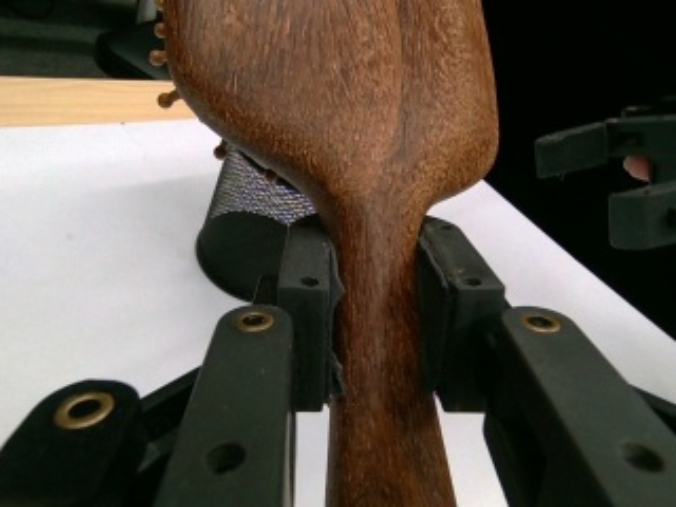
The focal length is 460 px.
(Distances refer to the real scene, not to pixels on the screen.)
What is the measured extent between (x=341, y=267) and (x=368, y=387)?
2.2 cm

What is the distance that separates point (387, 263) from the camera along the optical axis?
0.281 feet

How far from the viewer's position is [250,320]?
71 millimetres

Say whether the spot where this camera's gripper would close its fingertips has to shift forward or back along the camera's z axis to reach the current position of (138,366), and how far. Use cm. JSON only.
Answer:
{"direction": "forward", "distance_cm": 12.1}

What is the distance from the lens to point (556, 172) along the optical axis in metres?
0.28

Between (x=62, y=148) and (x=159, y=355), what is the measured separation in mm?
181

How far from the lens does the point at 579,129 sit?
267 millimetres

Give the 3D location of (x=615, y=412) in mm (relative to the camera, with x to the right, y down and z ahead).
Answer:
(33, 19, 54)

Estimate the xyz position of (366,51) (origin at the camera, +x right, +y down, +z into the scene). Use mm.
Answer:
(6, -42, 95)

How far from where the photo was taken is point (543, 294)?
17.91 inches

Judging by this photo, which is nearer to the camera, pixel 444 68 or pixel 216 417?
pixel 216 417

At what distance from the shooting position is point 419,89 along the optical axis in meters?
0.10

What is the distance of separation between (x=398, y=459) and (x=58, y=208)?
0.29 metres

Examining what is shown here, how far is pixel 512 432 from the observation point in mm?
68

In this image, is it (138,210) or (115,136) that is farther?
(115,136)

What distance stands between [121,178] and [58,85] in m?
0.15

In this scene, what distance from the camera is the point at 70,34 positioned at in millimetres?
1674

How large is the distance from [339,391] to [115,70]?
1002mm

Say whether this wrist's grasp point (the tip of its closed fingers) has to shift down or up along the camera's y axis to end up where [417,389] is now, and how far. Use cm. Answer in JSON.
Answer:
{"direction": "down", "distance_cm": 1.7}

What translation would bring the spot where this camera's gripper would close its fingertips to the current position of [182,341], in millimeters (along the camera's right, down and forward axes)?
(-97, 41, 142)

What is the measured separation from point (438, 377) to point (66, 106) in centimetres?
42.3

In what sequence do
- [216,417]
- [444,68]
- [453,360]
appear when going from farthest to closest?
[444,68]
[453,360]
[216,417]

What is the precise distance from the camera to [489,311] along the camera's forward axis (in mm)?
75

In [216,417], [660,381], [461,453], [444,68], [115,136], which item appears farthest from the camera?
[660,381]

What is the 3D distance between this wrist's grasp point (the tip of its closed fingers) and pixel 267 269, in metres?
0.19

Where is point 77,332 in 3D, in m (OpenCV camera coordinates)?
(-0.134, 0.041, 0.234)

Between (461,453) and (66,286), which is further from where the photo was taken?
(461,453)
